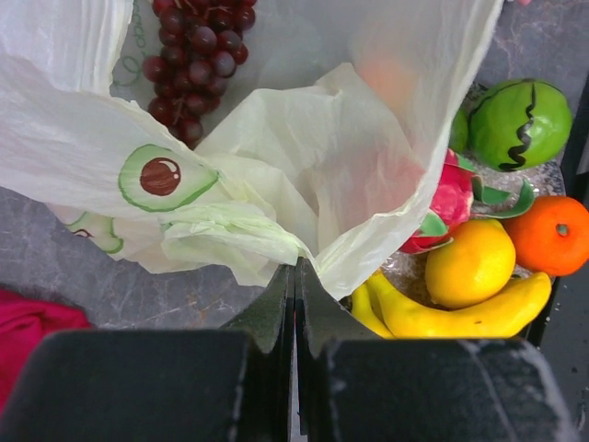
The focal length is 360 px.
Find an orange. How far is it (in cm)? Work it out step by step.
Pixel: (548, 235)
Edges: (546, 196), (546, 273)
Size in pixels = 273 − 196 = 77 px
Physical size ≈ 6.8 cm
Depth = focal length × physical size ÷ size in pixels = 360 × 6.8 ÷ 77 = 31.8 cm
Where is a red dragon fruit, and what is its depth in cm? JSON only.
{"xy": [453, 197], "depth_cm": 26.5}
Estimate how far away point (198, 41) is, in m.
0.29
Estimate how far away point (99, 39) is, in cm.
15.7
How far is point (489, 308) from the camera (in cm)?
28.7
